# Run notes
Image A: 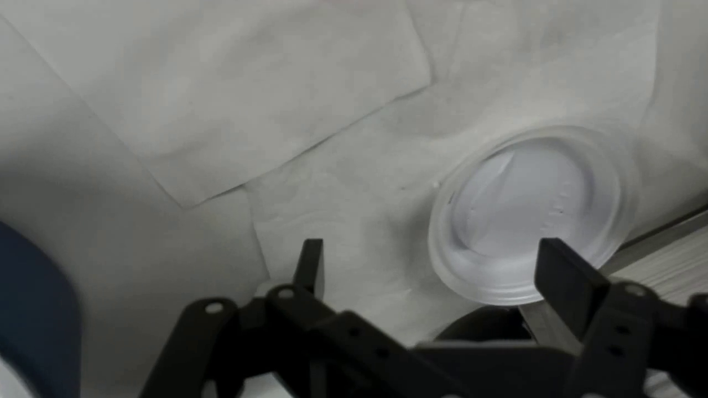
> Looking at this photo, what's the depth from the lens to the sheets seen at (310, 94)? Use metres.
0.158 m
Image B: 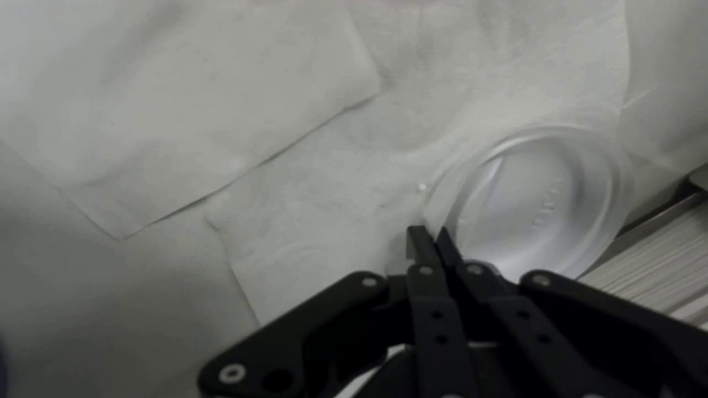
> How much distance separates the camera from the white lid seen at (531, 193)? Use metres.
0.180 m
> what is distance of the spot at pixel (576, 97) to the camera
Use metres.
0.161 m
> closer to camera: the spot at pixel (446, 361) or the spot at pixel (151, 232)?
The spot at pixel (446, 361)
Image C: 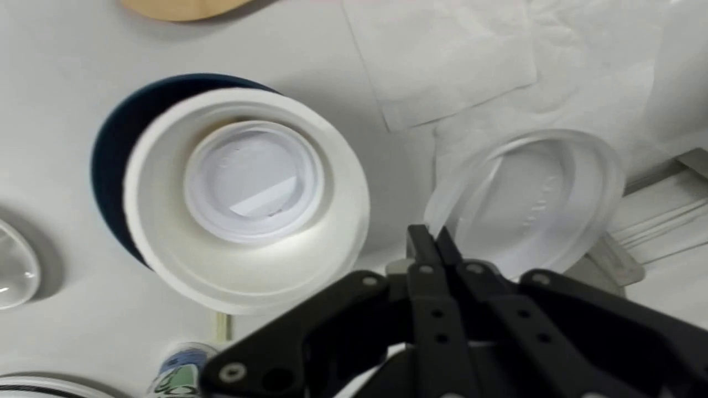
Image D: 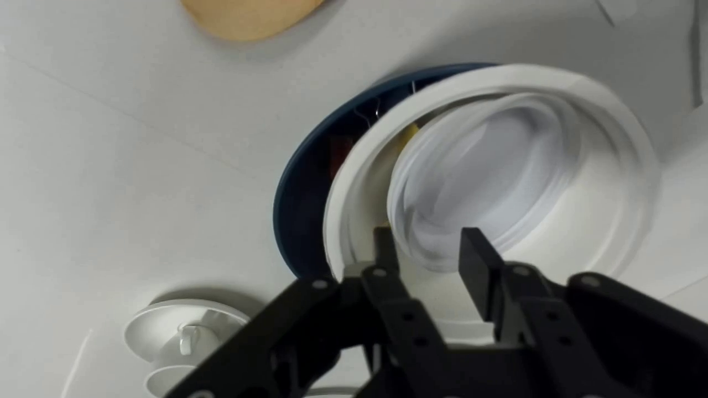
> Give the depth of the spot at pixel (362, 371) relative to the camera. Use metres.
0.455 m
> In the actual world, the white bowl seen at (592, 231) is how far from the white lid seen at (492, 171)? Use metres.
0.061 m
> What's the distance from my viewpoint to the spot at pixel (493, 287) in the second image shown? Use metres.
0.119 m
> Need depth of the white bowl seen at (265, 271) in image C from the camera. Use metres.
0.301 m
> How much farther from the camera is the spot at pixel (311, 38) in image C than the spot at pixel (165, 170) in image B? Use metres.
0.142 m
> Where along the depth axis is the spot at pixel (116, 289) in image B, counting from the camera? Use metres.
0.173 m
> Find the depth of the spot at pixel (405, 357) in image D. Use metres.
0.083 m
